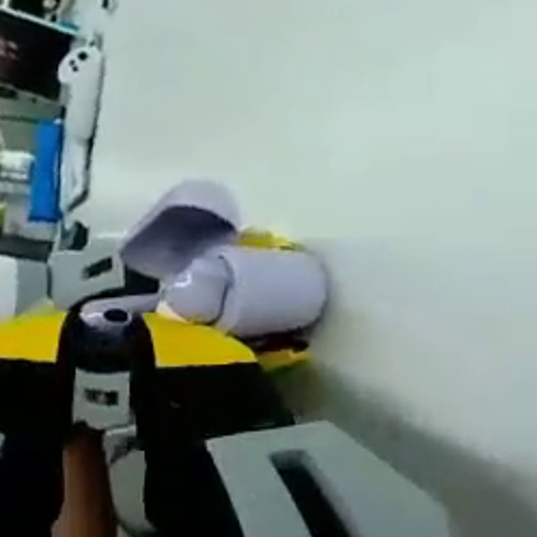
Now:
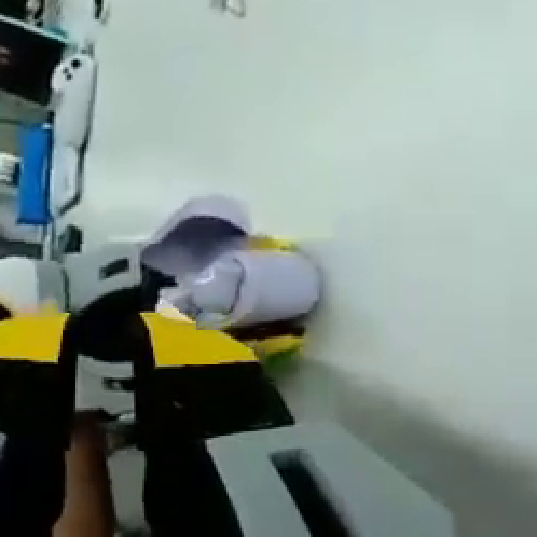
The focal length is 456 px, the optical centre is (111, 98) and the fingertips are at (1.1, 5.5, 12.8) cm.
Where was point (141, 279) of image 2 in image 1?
[124, 279]
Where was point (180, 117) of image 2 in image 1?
[180, 104]
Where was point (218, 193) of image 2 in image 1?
[203, 178]
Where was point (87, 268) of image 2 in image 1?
[70, 268]
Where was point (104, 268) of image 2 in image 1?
[88, 268]
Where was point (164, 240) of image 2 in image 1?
[143, 235]
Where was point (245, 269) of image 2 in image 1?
[232, 269]
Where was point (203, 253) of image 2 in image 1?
[186, 250]
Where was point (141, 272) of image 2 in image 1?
[123, 272]
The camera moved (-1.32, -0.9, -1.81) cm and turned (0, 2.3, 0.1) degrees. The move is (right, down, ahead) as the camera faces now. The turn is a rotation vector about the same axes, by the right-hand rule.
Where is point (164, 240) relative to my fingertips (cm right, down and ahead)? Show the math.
In image 1: (143, 235)
Lens distortion: small
With the camera's turn undone = (143, 235) rotated by (0, -2.3, -0.1) degrees = (125, 235)
Shift in x = 125 - 164 = -39 px
Pixels from centre = 125 - 111 = 14 px
Depth = (focal length * move right - pixels from centre * move ahead) / shift = (456 * (-1.32) - 14 * (-1.81)) / (-39) = (-601.92 - (-25.34)) / (-39) = -576.58 / (-39) = 14.8 cm
Right of the camera: about 1.8 cm
Down from the camera: about 4.8 cm
From the fingertips = (right, down, depth) - fingertips = (1.8, 4.8, 14.8) - (1.1, 5.5, 12.8) = (0.7, -0.7, 2.0) cm
If I closed now, would that point be between the fingertips? no
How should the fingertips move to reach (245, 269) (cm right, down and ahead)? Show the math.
In image 1: (232, 269)
Lens distortion: too large to triangulate
Depth by eye: about 12.1 cm
Right of the camera: about 3.9 cm
Down from the camera: about 4.9 cm
From the fingertips = (right, down, depth) - fingertips = (3.9, 4.9, 12.1) - (1.1, 5.5, 12.8) = (2.8, -0.6, -0.7) cm
If I closed now, would that point be between the fingertips? maybe
